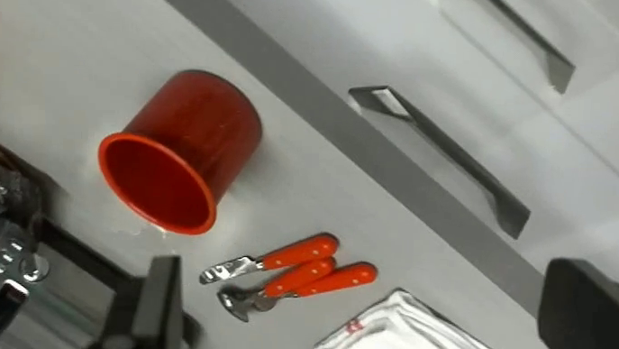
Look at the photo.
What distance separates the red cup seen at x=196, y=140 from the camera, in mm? 416 millimeters
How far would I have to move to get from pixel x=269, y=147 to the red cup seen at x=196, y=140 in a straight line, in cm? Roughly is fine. 8 centimeters
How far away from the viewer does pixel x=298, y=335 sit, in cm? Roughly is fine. 66 centimeters
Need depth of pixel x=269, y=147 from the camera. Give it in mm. 486 millimeters
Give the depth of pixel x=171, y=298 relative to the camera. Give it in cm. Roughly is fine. 13 centimeters
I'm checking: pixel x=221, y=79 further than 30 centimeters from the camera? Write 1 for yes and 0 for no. 1
